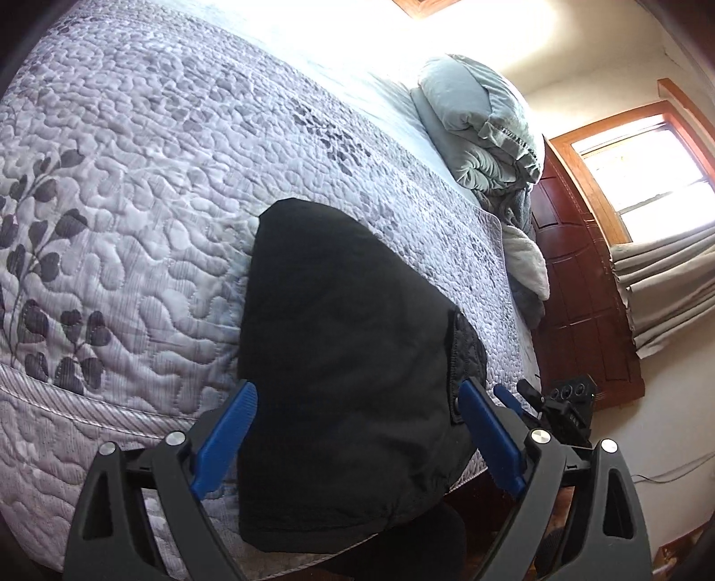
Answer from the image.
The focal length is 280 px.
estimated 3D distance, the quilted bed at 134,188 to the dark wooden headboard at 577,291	155 cm
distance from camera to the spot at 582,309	100 cm
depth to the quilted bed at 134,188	14 cm
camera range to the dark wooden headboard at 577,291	104 cm
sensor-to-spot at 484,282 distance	70 cm
